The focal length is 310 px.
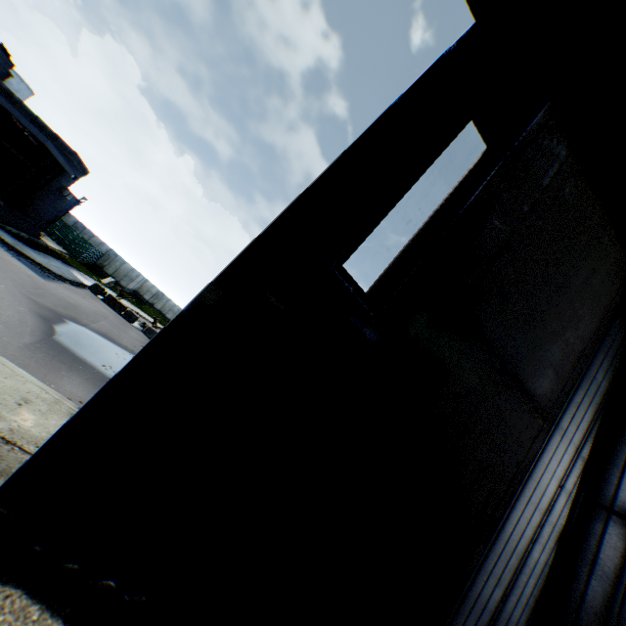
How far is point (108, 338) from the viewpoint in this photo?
17.1 meters

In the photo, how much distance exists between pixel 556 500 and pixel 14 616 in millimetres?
9670

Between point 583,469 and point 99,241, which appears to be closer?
point 583,469

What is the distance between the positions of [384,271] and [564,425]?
240 inches

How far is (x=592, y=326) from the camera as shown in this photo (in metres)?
6.75

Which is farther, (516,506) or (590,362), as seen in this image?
(590,362)

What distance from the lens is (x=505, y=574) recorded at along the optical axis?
6652 millimetres

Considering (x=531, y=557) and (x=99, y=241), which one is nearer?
(x=531, y=557)

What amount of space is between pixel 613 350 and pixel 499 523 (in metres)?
5.66

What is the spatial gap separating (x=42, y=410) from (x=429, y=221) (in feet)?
26.5

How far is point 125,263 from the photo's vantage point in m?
43.3

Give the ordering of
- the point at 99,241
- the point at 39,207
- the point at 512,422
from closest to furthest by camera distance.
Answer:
1. the point at 512,422
2. the point at 39,207
3. the point at 99,241

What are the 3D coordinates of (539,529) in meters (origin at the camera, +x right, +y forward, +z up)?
(5.13, 7.09, -4.91)

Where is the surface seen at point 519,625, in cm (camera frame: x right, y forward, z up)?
(459, 694, -693)

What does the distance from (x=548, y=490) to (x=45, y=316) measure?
17745 millimetres

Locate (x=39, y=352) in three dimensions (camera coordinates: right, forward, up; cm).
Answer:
(-848, 970, -123)

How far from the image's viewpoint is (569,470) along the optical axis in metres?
7.50

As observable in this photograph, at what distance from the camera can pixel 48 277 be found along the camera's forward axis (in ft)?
62.3

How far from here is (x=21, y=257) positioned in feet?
59.4

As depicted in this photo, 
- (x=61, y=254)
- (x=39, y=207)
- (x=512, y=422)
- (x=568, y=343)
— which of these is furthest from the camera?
(x=61, y=254)

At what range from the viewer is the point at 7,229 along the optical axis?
21031 millimetres

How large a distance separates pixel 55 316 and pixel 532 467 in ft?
58.5

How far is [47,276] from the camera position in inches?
749
